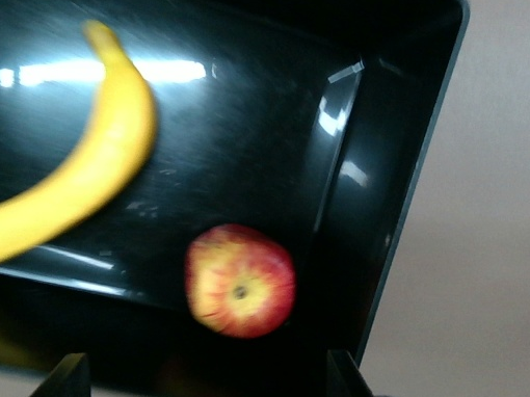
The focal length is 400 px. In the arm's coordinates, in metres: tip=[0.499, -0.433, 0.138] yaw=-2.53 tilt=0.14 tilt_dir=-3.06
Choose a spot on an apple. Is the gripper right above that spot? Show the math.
Apple: at (240, 273)
Going straight down, the gripper lands at: (202, 290)
Gap right in the image ≈ 0.023 m
Gap up in the image ≈ 0.011 m
Image right, in the arm's axes = (cos(yaw), sin(yaw)) = (cos(-2.53), sin(-2.53)) = (-0.819, -0.574)
Image up, in the arm's axes = (-sin(yaw), cos(yaw)) = (0.574, -0.819)
Move = gap right × image right + gap up × image up = 0.023 × (-0.819, -0.574) + 0.011 × (0.574, -0.819) = (-0.013, -0.022) m
New position = tip + move = (0.499, -0.433) + (-0.013, -0.022) = (0.486, -0.455) m
Distance to move = √((-0.013)² + (-0.022)²) = 0.026 m
Lined up (within 0.02 m)? 0.026 ≥ 0.02, so no
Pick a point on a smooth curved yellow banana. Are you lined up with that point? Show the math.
Smooth curved yellow banana: at (113, 149)
Going straight down, the gripper lands at: (202, 290)
Gap right in the image ≈ -0.051 m
Gap up in the image ≈ 0.086 m
Image right, in the arm's axes = (cos(yaw), sin(yaw)) = (cos(-2.53), sin(-2.53)) = (-0.819, -0.574)
Image up, in the arm's axes = (-sin(yaw), cos(yaw)) = (0.574, -0.819)
Move = gap right × image right + gap up × image up = -0.051 × (-0.819, -0.574) + 0.086 × (0.574, -0.819) = (0.091, -0.041) m
New position = tip + move = (0.499, -0.433) + (0.091, -0.041) = (0.590, -0.474) m
Distance to move = √(0.091² + (-0.041)²) = 0.100 m
Lined up (within 0.02 m)? 0.100 ≥ 0.02, so no
